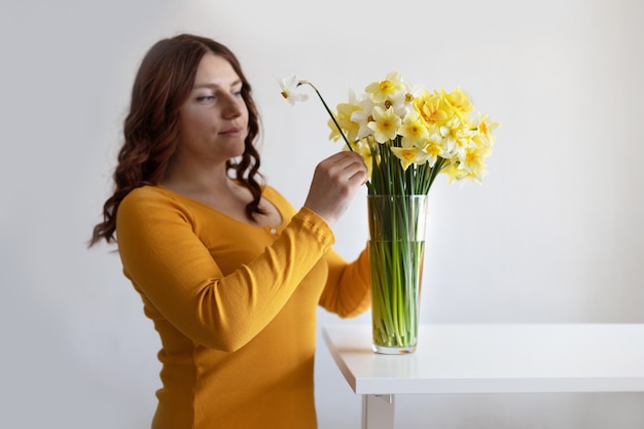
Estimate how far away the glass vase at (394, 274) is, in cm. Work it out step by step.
Edges: (397, 195), (397, 354)
Physical span ≈ 26.9 cm
Apparent span = 354 − 195 = 159 px
Focal length ≈ 780 px
Distance from the camera = focal length × physical span / apparent span = 780 × 26.9 / 159 = 132.0 cm
